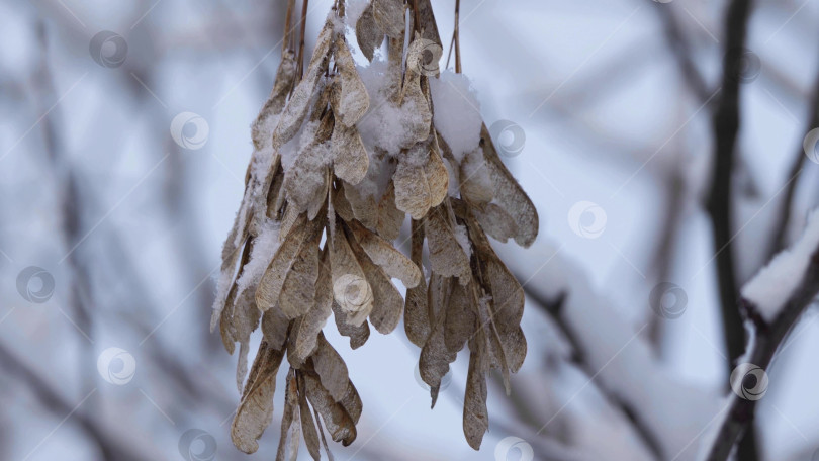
<question>Can you tell how far the papery seed husk near (436, 339) is from the camera?</question>
<answer>23.5 centimeters</answer>
<question>How far is the spot at pixel (389, 85) from where the picture was taken?</question>
<answer>21.6 centimeters</answer>
<question>The clump of white snow near (385, 112) from the papery seed husk near (436, 339), distance?</question>
<answer>6.2 centimeters</answer>
<question>What's the camera depth reading for the clump of white snow near (385, 112)?</question>
<answer>21.3 centimeters</answer>
<question>How far back from the lens is the spot at pixel (415, 80)?</question>
<answer>21.2 centimeters</answer>
<question>I want to know how far the spot at pixel (312, 123) is from the camera.</question>
<answer>21.3 centimeters</answer>
<question>From where this photo was taken, how far away is the spot at pixel (357, 287)?</question>
<answer>20.3 centimeters</answer>
